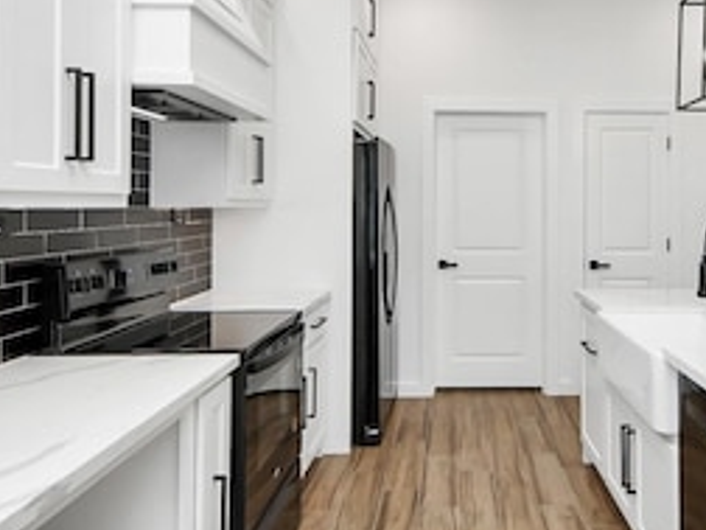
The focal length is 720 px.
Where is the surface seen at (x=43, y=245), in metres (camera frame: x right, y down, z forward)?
(-0.92, -0.08, 2.40)

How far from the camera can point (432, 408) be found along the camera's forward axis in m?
4.64

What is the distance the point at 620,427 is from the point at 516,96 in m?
2.68

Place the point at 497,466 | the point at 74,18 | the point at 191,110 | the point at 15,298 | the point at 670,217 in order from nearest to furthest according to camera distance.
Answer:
the point at 74,18, the point at 15,298, the point at 191,110, the point at 497,466, the point at 670,217

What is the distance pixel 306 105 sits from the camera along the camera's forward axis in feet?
12.3

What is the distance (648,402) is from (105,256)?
1853 mm

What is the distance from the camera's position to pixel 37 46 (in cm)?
168

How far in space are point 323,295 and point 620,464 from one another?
1568 millimetres

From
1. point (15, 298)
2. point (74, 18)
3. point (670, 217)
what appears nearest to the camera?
point (74, 18)

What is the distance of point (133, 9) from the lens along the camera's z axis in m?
2.18

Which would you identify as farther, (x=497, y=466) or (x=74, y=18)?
(x=497, y=466)

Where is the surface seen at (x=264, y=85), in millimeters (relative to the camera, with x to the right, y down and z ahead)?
(-383, -847, 3402)

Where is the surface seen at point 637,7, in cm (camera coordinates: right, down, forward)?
(197, -178, 460)

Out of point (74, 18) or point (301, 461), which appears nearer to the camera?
point (74, 18)

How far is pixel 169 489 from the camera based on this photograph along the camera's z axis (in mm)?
1928

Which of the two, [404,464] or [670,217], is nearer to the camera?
[404,464]

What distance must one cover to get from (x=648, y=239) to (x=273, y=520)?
10.8 feet

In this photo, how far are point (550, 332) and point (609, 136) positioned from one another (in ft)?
4.60

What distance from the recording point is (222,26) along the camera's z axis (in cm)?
248

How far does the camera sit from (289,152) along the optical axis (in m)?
3.76

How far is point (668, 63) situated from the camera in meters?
4.62

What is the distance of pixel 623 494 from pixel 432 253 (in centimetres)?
240

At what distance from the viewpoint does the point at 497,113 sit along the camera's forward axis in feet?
15.6
